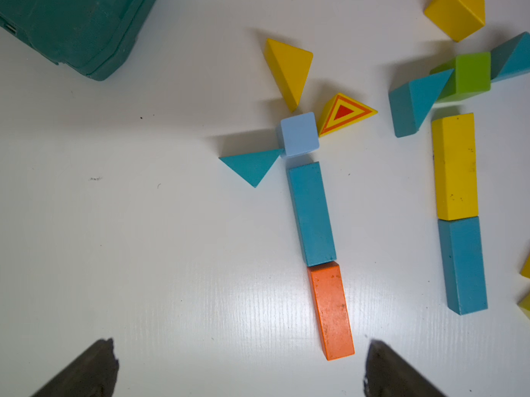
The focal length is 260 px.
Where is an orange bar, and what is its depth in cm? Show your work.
Position in the image: (326, 283)
Endpoints: (323, 264), (340, 357)
Apparent size = √((340 - 323)² + (357 - 264)²) = 95 px
Real size ≈ 9.2 cm
Depth = focal length × real size / apparent size = 260 × 9.2 / 95 = 25.2 cm
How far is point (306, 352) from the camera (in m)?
0.271
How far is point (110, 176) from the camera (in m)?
0.250
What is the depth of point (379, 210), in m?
0.257
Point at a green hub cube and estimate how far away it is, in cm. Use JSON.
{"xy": [469, 81], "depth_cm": 21.6}
